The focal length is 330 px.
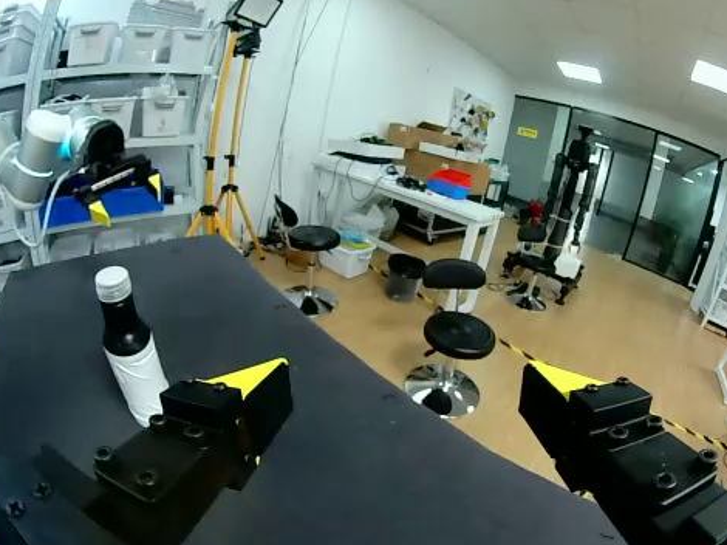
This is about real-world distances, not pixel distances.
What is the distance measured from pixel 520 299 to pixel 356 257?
4.628 feet

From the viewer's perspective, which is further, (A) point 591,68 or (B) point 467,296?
(A) point 591,68

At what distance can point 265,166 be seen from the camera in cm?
253.1

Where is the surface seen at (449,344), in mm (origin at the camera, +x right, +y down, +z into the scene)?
(337, 291, 1251)

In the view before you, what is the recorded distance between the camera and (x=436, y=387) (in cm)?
146.9

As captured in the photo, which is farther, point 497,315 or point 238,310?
point 497,315

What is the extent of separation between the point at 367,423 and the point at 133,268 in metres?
0.64

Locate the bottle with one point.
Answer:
[129, 350]

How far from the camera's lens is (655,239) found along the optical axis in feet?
10.89

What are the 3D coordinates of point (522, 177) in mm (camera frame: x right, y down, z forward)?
(2633, -1596, 4840)

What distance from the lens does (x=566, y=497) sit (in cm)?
26.6

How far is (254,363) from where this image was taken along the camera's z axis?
46.3cm

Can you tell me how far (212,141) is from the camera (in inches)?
62.68

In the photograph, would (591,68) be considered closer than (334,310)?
No

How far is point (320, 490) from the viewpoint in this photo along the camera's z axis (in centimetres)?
29.2

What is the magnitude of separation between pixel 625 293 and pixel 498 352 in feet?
7.88

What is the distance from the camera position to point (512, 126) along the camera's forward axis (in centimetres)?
476.7

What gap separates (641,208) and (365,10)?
4.48 metres
